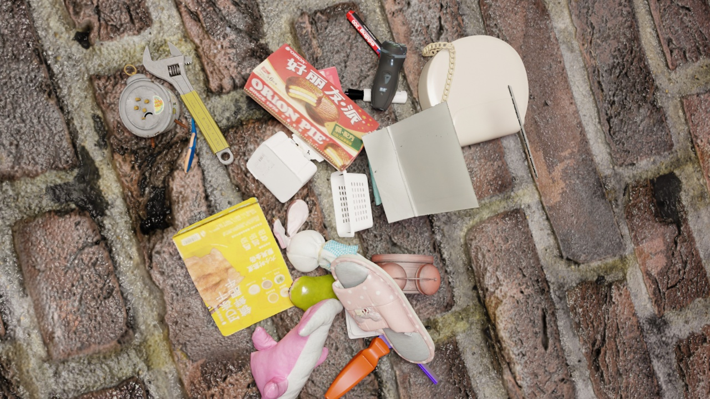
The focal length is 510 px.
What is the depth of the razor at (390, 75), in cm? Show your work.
Edges: (395, 42), (379, 110)
Real span across the line of sight ~ 13.6 cm
Span in the image = sqrt((395 - 379)**2 + (110 - 42)**2) = 70 px
Distance = focal length * real span / span in the image = 510 * 13.6 / 70 = 99.1 cm
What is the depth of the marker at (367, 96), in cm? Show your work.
Edges: (345, 94), (407, 97)
Real span across the line of sight ~ 12.5 cm
Span in the image = sqrt((407 - 345)**2 + (97 - 94)**2) = 62 px
Distance = focal length * real span / span in the image = 510 * 12.5 / 62 = 102.8 cm
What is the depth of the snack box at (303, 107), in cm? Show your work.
Edges: (260, 62), (362, 148)
Real span across the line of sight ~ 24.6 cm
Span in the image = sqrt((362 - 260)**2 + (148 - 62)**2) = 133 px
Distance = focal length * real span / span in the image = 510 * 24.6 / 133 = 94.3 cm
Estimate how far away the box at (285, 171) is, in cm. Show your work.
Edges: (261, 142), (305, 184)
Real span across the line of sight ~ 11.4 cm
Span in the image = sqrt((305 - 261)**2 + (184 - 142)**2) = 61 px
Distance = focal length * real span / span in the image = 510 * 11.4 / 61 = 95.3 cm
